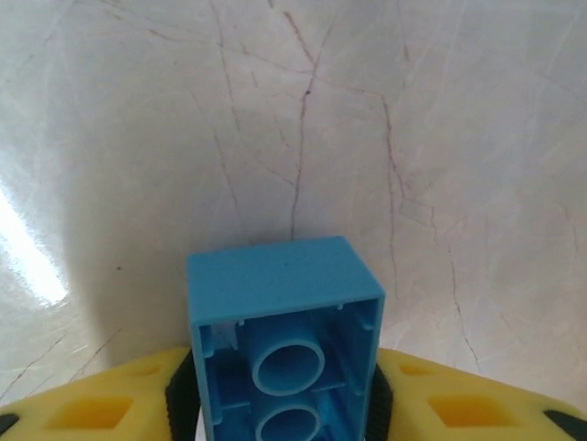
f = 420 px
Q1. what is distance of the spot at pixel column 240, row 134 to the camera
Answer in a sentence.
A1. Seen from the camera, the spot at pixel column 240, row 134 lies at a depth of 7.5 centimetres.

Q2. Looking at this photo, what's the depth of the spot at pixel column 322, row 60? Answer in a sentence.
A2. The z-distance from the camera to the spot at pixel column 322, row 60 is 7.3 centimetres.

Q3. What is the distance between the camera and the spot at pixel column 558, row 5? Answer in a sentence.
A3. The estimated depth of the spot at pixel column 558, row 5 from the camera is 7.9 centimetres.

